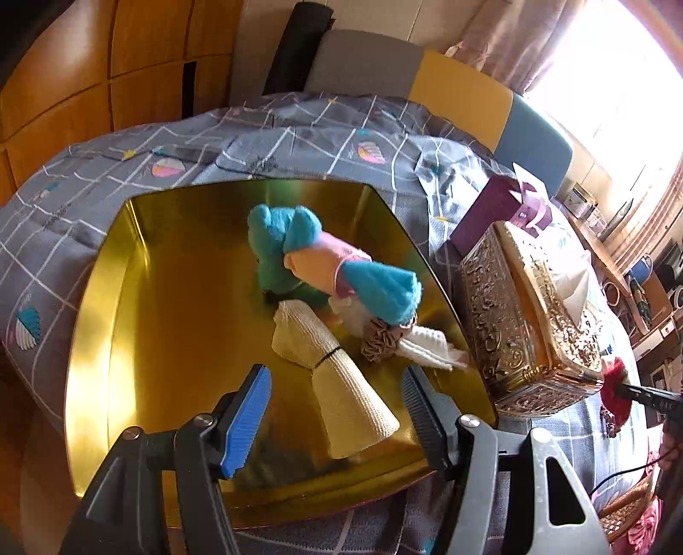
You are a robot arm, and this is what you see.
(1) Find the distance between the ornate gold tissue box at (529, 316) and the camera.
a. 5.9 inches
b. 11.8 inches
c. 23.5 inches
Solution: a. 5.9 inches
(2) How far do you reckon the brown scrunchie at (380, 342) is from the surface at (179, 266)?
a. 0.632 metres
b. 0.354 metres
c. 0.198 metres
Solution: c. 0.198 metres
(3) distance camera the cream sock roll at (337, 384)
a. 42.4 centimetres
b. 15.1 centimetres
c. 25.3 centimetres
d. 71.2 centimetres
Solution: b. 15.1 centimetres
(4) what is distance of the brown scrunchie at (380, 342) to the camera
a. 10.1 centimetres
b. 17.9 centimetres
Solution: b. 17.9 centimetres
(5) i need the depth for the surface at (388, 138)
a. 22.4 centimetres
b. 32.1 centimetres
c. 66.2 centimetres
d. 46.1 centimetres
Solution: d. 46.1 centimetres
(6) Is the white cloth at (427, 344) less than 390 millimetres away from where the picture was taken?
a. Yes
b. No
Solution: a. Yes
